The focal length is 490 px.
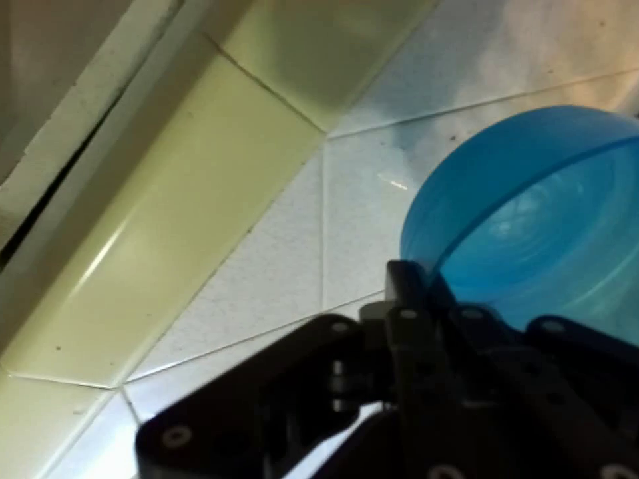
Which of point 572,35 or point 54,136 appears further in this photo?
point 54,136

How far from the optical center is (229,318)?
9.39 inches

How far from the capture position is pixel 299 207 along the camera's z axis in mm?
214

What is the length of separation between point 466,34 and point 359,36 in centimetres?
5.2

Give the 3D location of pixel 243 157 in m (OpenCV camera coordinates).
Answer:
(-0.029, -0.031, 0.184)

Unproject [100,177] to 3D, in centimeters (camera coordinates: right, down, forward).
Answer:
(-8.1, -2.3, 18.0)

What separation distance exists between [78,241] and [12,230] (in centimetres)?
13.6

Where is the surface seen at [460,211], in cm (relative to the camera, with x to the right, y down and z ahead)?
(4.4, -0.9, 15.3)

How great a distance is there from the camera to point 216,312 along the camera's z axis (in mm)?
232

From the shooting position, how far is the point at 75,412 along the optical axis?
0.226m

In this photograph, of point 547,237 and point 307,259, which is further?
point 307,259

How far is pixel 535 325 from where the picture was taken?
0.397ft

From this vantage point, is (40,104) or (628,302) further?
(40,104)

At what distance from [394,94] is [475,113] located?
0.049 metres

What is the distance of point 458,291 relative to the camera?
21.1 centimetres

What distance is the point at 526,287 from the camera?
8.49 inches

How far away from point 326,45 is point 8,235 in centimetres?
22.5

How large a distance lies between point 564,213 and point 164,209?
0.159 m

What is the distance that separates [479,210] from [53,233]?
160 millimetres

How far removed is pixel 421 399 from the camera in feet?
0.289

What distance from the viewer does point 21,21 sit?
1.228 feet

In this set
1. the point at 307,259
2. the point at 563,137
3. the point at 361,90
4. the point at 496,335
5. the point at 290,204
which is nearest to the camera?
the point at 496,335

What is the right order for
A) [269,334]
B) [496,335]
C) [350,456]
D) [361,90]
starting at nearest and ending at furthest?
[350,456] < [496,335] < [361,90] < [269,334]
